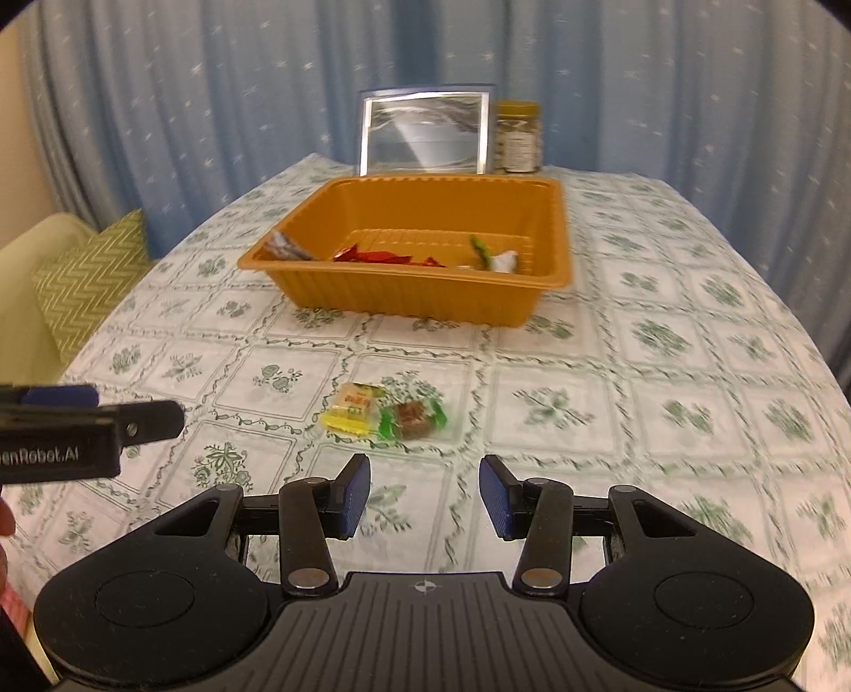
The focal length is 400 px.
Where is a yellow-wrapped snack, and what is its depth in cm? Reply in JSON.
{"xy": [353, 407], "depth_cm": 24.7}
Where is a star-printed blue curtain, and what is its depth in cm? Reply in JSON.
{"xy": [212, 80], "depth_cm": 65.3}
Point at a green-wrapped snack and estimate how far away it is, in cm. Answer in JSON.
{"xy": [415, 418], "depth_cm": 23.4}
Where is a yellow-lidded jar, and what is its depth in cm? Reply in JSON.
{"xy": [517, 137], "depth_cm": 52.9}
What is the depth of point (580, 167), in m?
0.708
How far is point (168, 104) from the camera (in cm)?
71.9
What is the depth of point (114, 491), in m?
0.211
